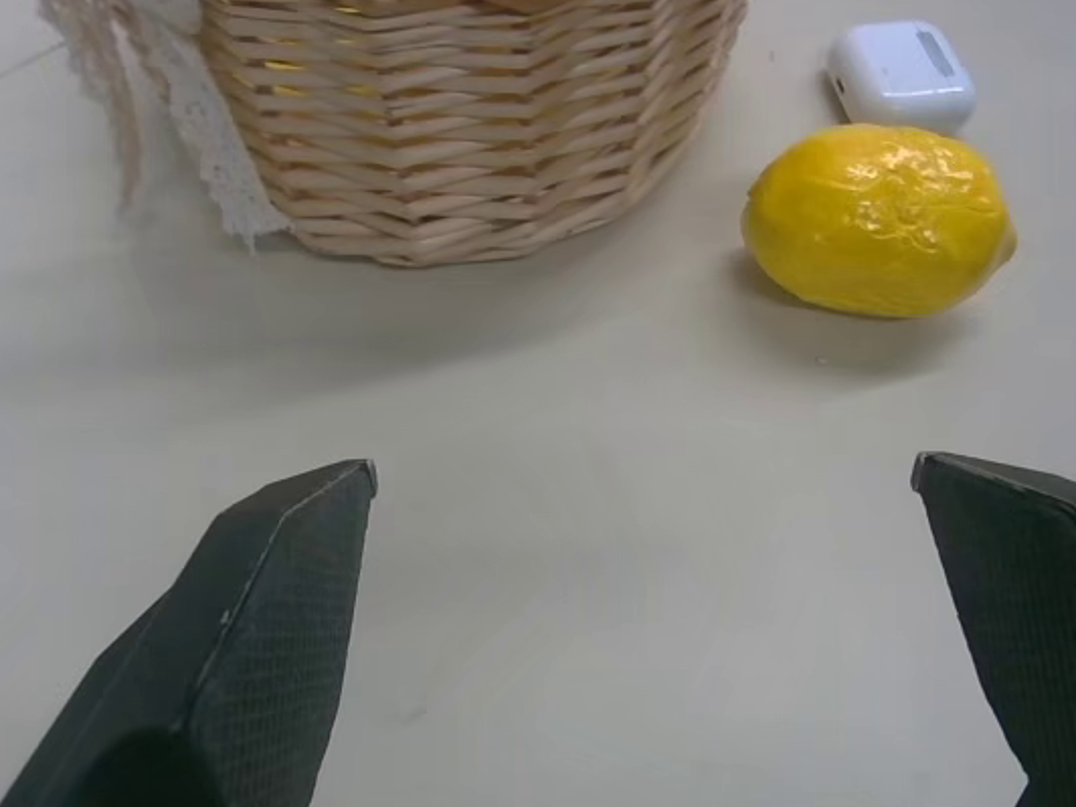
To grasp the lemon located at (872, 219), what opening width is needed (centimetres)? 7.2 cm.
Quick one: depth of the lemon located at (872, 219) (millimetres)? 213 mm.
